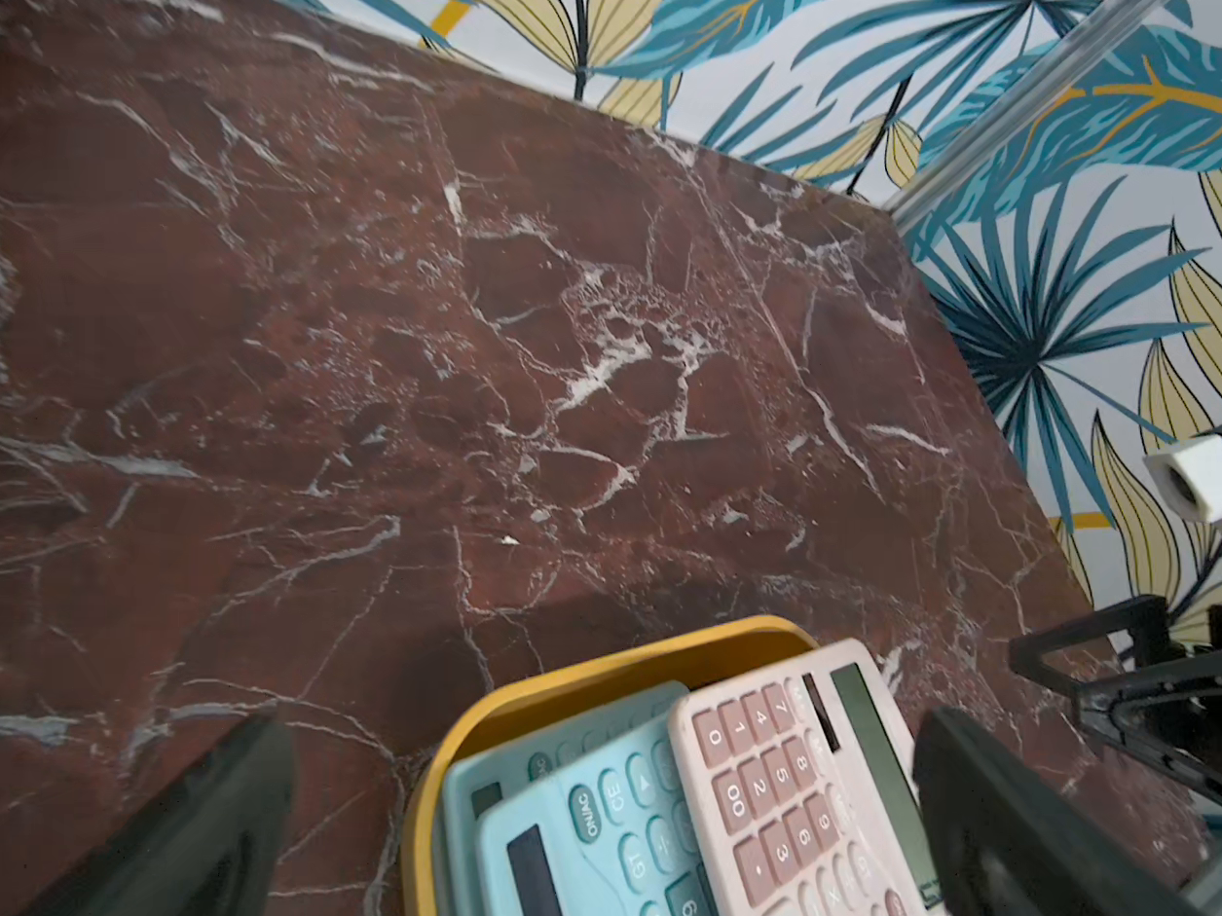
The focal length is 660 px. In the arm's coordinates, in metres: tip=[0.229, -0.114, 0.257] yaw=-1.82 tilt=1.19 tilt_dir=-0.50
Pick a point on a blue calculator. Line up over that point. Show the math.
Blue calculator: pixel (490, 777)
Spot straight below the gripper: (276, 842)
Error right in the picture ≈ 0.062 m
Error up in the picture ≈ 0.018 m
Picture right, in the arm's axes = (cos(yaw), sin(yaw)) = (cos(-1.82), sin(-1.82)) = (-0.247, -0.969)
Picture up, in the arm's axes = (-sin(yaw), cos(yaw)) = (0.969, -0.247)
Move = error right × picture right + error up × picture up = 0.062 × (-0.247, -0.969) + 0.018 × (0.969, -0.247) = (0.002, -0.065) m
New position = tip + move = (0.229, -0.114) + (0.002, -0.065) = (0.231, -0.179) m
Distance to move = √(0.002² + (-0.065)²) = 0.065 m
Lined up before moving (within 0.02 m)? 0.065 ≥ 0.02, so no
